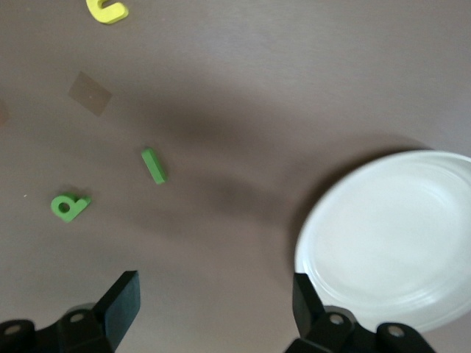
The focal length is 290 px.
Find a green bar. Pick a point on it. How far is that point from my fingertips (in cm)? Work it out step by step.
Where the fingertips would meet: pixel (218, 281), depth ≈ 16.4 cm
Green bar: pixel (149, 157), depth ≈ 24.7 cm
Forward = object depth - fingertip depth = 24.7 - 16.4 = 8.3 cm
Right of the fingertips ≈ -6.5 cm
Down from the fingertips ≈ -7.7 cm
Straight-line distance = sqrt(forward^2 + right^2 + down^2) = sqrt(8.3^2 + (-6.5)^2 + (-7.7)^2) = 13.1 cm
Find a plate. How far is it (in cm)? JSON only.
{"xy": [383, 248], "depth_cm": 28.0}
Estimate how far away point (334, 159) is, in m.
0.253
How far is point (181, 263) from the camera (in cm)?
29.2
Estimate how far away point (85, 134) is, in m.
0.246
